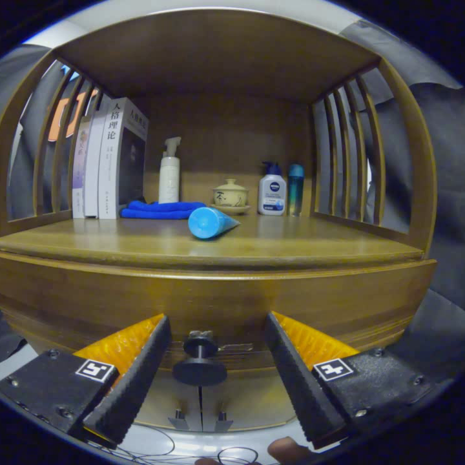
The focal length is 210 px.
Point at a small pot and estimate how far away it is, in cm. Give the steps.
Position in the image: (228, 194)
Edges: (214, 192), (247, 192)
Span in the image = 247 − 214 = 33 px
Physical span ≈ 6.7 cm
Distance from the camera = focal length × physical span ÷ span in the image = 210 × 6.7 ÷ 33 = 42.6 cm
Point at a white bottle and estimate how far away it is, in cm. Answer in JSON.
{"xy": [168, 173], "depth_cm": 40.5}
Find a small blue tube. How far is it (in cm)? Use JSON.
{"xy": [208, 221], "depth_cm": 18.7}
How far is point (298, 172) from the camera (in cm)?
43.6
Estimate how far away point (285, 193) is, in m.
0.469
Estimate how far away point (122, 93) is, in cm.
36.0
